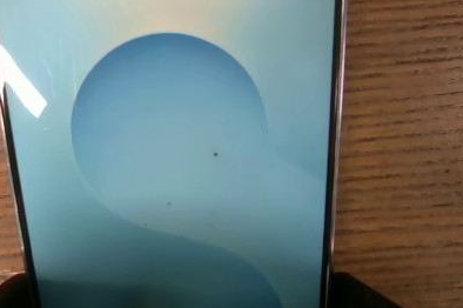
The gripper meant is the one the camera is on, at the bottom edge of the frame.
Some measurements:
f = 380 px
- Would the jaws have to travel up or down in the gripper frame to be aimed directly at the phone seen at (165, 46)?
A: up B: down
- A: up
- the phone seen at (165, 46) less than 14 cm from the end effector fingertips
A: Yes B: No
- A: Yes
